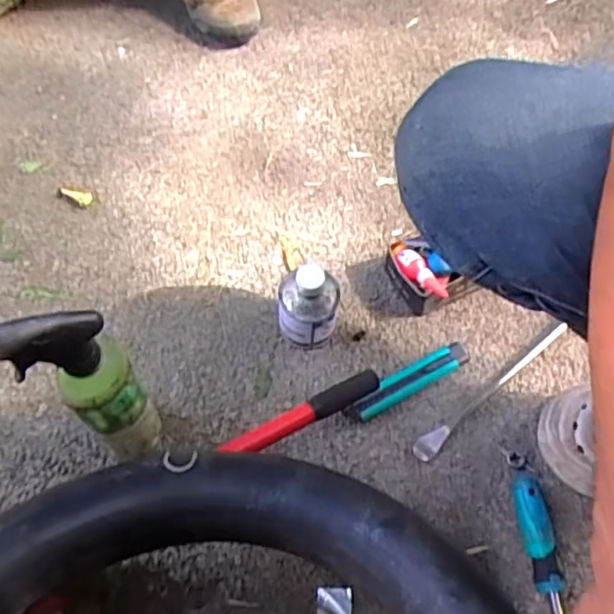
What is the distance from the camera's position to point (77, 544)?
42.5 cm

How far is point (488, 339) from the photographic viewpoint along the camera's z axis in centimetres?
72.0

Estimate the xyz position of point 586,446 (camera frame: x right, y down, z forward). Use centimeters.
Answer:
(27.4, 13.7, 60.7)

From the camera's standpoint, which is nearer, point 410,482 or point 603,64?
point 410,482

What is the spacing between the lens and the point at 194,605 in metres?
0.577

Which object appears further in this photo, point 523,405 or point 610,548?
point 523,405

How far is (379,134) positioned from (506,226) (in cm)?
49.0

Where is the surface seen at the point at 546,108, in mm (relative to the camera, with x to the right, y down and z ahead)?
(151, -125, 390)

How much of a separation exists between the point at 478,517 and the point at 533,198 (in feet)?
1.202

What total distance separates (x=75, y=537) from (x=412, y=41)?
84.2 centimetres

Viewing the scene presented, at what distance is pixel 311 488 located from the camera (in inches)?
17.99

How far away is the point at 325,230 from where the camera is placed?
2.565 feet

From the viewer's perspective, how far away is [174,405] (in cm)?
66.6

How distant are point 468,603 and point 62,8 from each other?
3.170 ft

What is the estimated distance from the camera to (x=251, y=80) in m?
0.892

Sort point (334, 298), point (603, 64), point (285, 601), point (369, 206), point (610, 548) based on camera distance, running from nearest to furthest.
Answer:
point (610, 548)
point (285, 601)
point (334, 298)
point (369, 206)
point (603, 64)

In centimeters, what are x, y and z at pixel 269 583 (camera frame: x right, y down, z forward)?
(-3.5, 26.3, 58.9)

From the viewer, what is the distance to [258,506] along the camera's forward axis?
452 millimetres

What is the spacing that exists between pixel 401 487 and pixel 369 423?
74mm

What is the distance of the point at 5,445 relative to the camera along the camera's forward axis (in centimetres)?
63.7

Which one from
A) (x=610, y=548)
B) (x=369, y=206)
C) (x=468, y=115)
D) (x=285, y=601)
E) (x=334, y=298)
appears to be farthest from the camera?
(x=369, y=206)

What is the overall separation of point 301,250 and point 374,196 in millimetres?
127

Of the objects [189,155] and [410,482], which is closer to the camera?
[410,482]
